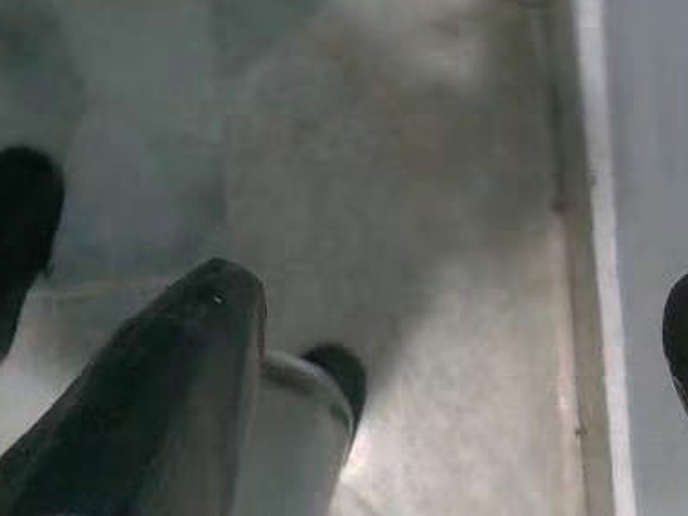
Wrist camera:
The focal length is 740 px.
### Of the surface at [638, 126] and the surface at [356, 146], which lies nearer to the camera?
The closer one is the surface at [638, 126].

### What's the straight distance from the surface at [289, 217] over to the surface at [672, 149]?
Close to 31.3 centimeters.

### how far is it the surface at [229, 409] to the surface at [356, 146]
Roughly 56.8 centimeters.

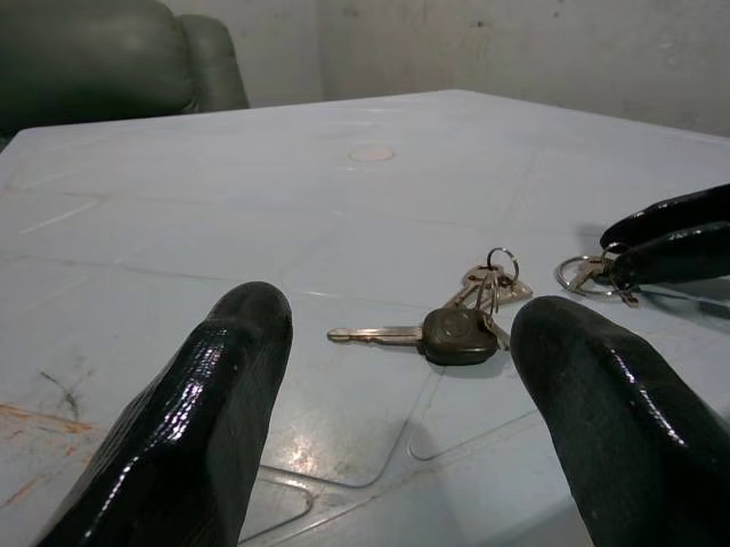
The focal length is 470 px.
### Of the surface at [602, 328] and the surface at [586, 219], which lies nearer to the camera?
The closer one is the surface at [602, 328].

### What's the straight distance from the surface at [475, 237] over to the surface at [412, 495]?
Close to 20.2 centimeters.

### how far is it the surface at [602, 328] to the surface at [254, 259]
Roughly 25.4 centimeters.

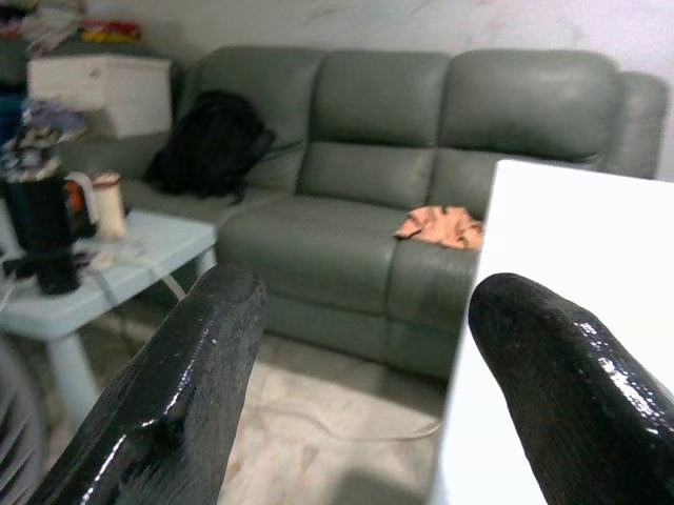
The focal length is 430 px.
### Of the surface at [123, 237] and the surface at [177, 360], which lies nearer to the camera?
The closer one is the surface at [177, 360].

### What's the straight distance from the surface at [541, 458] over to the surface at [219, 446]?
Close to 5.5 centimeters.

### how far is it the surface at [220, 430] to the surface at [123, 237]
Roughly 112.8 centimeters.

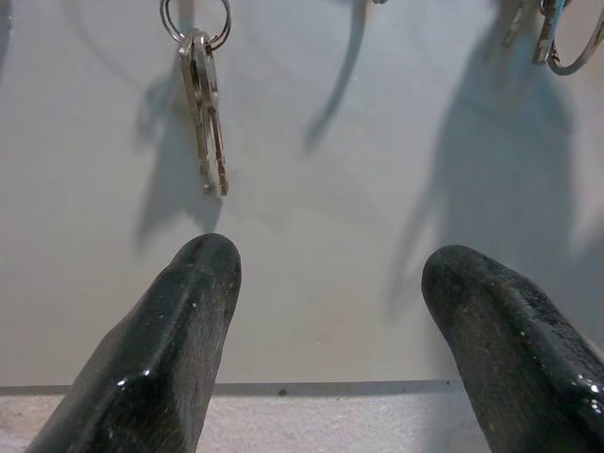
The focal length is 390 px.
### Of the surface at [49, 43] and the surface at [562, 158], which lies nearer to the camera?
The closer one is the surface at [49, 43].

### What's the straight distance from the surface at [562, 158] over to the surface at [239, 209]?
Close to 13.7 centimeters.

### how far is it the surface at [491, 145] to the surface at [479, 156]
Roughly 0.6 centimeters.

